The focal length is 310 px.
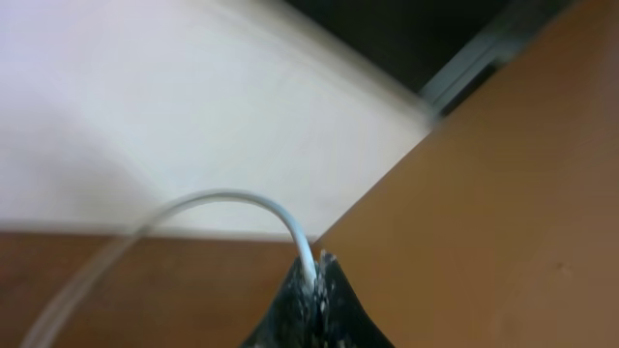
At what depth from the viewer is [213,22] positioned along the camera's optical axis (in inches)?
12.54

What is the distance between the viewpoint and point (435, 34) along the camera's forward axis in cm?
46.2

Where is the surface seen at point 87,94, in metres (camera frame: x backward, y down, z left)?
(-0.316, -0.080, 0.222)

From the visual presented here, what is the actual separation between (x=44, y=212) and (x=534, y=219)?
0.669 metres

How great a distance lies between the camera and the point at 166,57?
32.3cm

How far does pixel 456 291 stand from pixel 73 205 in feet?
1.873

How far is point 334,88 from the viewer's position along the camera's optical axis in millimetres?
440

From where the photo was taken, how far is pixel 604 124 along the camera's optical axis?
43.5 centimetres

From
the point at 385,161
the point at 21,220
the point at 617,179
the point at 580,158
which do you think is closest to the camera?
the point at 21,220

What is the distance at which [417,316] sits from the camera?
533mm

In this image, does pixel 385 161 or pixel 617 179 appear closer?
pixel 617 179

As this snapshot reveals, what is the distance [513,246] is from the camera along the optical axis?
1.532 ft

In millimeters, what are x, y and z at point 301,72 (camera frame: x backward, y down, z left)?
(-400, -128, 7)

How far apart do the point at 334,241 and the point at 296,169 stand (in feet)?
0.768

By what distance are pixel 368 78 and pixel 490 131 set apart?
0.797 feet

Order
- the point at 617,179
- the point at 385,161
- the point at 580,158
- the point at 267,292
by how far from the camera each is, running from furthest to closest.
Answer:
the point at 385,161, the point at 267,292, the point at 580,158, the point at 617,179

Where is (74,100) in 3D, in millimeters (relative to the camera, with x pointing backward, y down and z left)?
(-314, -74, 234)

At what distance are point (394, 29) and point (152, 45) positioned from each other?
0.996ft

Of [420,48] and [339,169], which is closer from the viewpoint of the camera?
[420,48]

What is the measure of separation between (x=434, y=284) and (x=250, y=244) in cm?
33.8

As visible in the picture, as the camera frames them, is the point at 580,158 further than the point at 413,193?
No

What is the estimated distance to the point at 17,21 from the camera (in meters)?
0.257

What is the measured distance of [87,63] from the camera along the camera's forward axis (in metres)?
0.297
